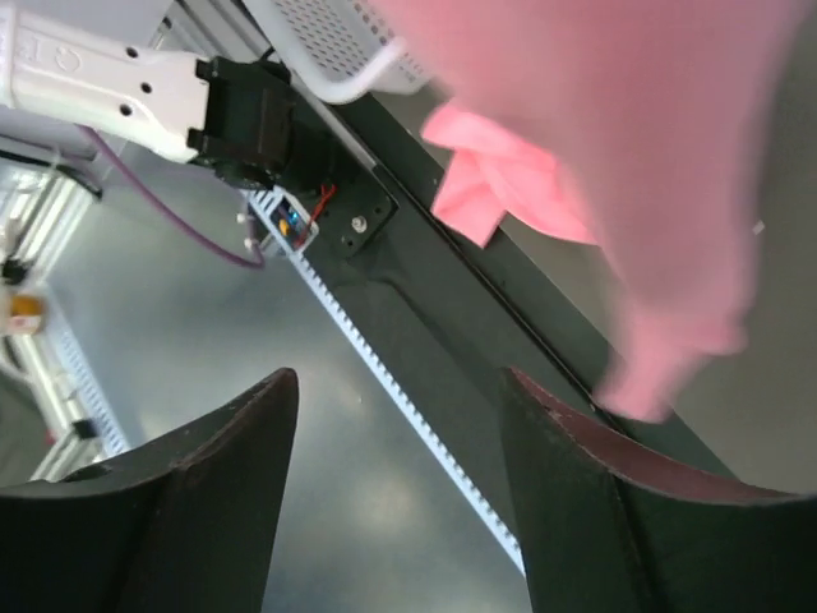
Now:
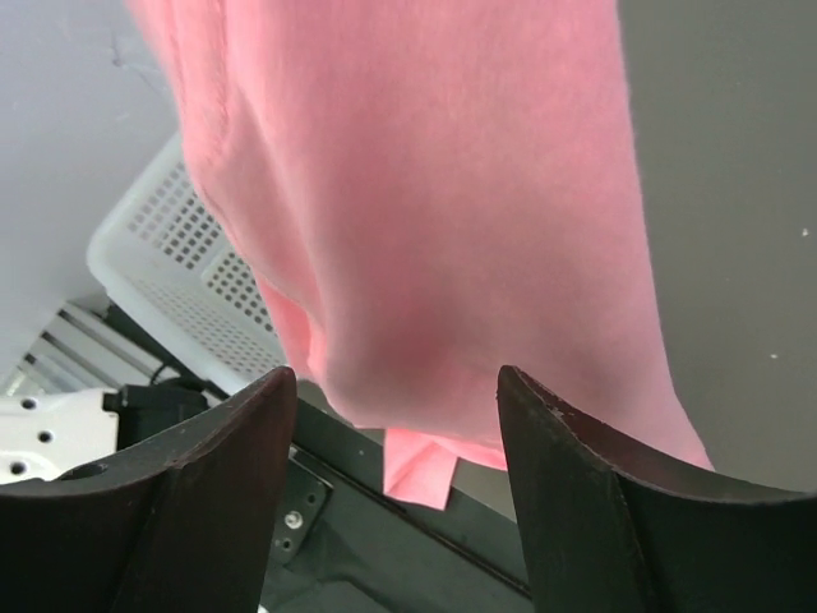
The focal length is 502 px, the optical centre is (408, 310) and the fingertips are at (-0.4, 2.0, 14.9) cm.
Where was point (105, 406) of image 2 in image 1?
[197, 73]
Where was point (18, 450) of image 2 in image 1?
[124, 93]
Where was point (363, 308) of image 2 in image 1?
out of view
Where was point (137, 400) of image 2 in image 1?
[226, 74]
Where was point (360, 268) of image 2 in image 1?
out of view
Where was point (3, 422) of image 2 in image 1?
[110, 63]
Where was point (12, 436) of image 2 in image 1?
[118, 77]
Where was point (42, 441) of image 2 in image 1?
[144, 91]
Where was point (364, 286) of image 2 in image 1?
out of view
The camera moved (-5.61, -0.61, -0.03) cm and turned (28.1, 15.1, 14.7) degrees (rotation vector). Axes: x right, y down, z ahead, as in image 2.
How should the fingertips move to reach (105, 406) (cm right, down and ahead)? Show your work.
In image 1: (197, 73)
Lens distortion: small
Corrected for the turn = (197, 73) rotated by (-28.1, -15.1, -14.7) degrees = (15, 400)
Disparity in x = 15 - 105 = -90 px
Pixels from centre = 15 - 408 = -393 px
Depth = (focal length * move right - pixels from centre * move ahead) / disparity = (502 * (-5.61) - (-393) * (-0.03)) / (-90) = (-2816.22 - 11.79) / (-90) = -2828.01 / (-90) = 31.4 cm
Right of the camera ~ -19.2 cm
Down from the camera ~ 6.1 cm
Offset = (right, down, depth) - fingertips = (-19.2, 6.1, 31.4) - (-0.4, 2.0, 14.9) = (-18.8, 4.1, 16.5) cm
Between the fingers? no
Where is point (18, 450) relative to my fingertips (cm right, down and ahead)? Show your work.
In image 1: (124, 93)
Lens distortion: small
Corrected for the turn = (124, 93) rotated by (-28.1, -15.1, -14.7) degrees = (-86, 442)
Disparity in x = -86 - 18 = -104 px
Pixels from centre = -86 - 408 = -494 px
Depth = (focal length * move right - pixels from centre * move ahead) / disparity = (502 * (-5.61) - (-494) * (-0.03)) / (-104) = (-2816.22 - 14.82) / (-104) = -2831.04 / (-104) = 27.2 cm
Right of the camera ~ -21.5 cm
Down from the camera ~ 7.7 cm
Offset = (right, down, depth) - fingertips = (-21.5, 7.7, 27.2) - (-0.4, 2.0, 14.9) = (-21.1, 5.7, 12.3) cm
Between the fingers? no
